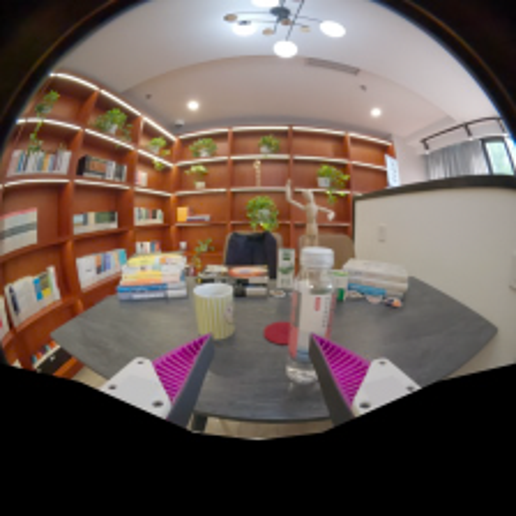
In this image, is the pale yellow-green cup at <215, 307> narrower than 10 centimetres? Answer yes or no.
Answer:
yes
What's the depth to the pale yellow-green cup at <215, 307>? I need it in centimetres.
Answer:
35 centimetres
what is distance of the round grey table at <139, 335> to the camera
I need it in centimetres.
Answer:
35 centimetres
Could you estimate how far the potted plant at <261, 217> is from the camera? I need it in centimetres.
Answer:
248 centimetres
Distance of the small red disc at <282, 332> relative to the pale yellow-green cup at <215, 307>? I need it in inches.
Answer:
6 inches
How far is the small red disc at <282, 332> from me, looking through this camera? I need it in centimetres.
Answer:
39 centimetres
